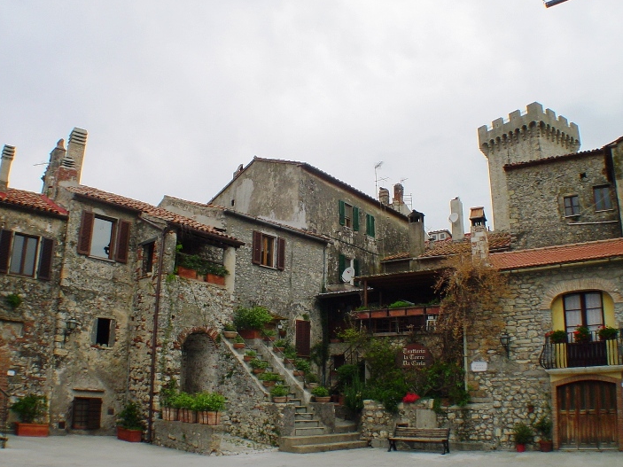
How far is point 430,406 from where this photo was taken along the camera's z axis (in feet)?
57.3

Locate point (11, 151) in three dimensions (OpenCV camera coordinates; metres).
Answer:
(-10.22, -2.81, 19.26)

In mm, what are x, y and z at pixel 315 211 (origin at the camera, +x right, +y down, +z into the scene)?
(166, -1069, 27628)

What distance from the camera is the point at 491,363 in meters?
17.3

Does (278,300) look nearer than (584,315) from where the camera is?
No

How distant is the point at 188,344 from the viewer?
66.0 feet

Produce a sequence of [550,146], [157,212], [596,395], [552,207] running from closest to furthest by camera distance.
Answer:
1. [596,395]
2. [157,212]
3. [552,207]
4. [550,146]

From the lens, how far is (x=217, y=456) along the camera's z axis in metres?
14.1

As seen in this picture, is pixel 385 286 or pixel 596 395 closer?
pixel 596 395

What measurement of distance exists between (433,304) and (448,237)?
18242 millimetres

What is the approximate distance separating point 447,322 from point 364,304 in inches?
179

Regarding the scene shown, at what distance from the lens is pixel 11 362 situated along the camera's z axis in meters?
16.3

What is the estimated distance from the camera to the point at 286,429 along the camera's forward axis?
646 inches

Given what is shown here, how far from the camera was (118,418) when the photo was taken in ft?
58.9

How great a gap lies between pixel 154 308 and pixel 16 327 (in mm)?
4024

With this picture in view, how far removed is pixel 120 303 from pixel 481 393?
1190 cm

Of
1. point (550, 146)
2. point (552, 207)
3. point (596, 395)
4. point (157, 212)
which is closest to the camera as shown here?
point (596, 395)

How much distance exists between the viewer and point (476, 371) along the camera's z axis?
17.4 metres

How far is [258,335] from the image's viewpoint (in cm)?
2066

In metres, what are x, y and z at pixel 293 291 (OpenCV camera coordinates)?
(-0.78, 2.58, 25.07)

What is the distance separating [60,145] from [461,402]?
16.1 metres

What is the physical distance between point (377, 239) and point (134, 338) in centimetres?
1616

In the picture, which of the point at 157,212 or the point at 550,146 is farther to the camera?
the point at 550,146
